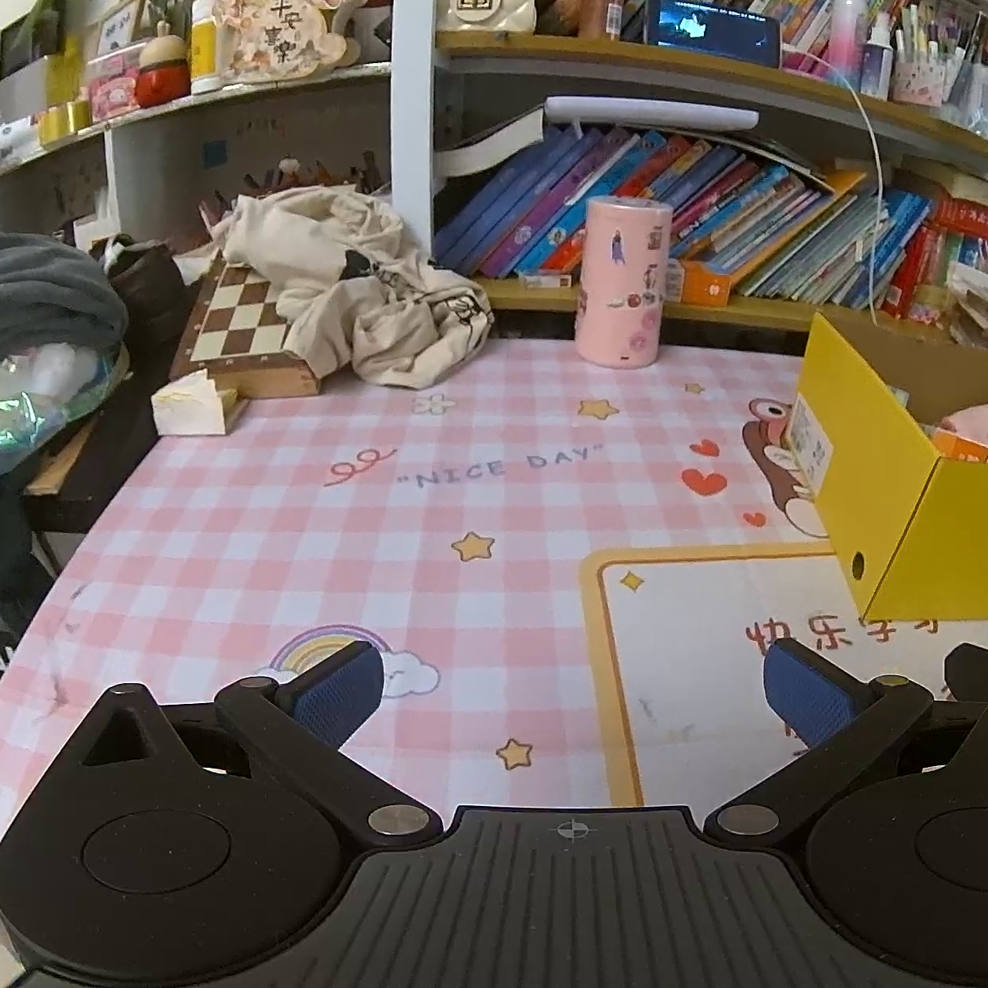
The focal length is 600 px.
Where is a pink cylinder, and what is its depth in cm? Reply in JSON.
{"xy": [622, 282], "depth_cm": 53.2}
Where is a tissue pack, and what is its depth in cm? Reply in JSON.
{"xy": [191, 406], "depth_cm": 42.9}
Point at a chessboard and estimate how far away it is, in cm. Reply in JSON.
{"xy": [243, 326], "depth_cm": 47.7}
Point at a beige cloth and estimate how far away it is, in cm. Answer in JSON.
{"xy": [359, 286], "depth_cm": 48.8}
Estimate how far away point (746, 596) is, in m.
0.343
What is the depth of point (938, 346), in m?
0.430
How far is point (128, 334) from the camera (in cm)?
45.3
